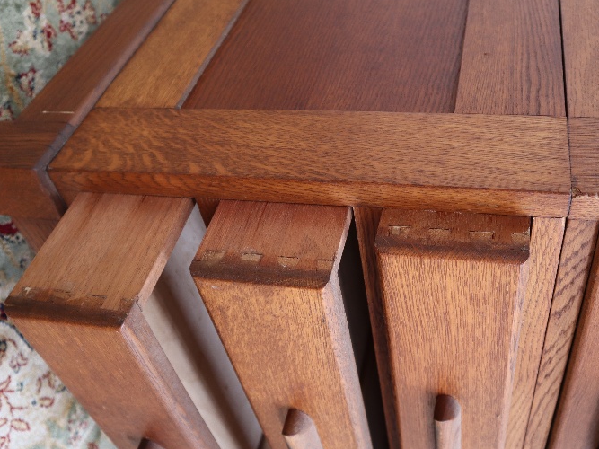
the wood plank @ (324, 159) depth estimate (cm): 63.6
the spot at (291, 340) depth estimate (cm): 65.1
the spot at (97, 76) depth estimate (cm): 77.5
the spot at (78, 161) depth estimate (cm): 69.1
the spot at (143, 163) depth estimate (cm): 67.0
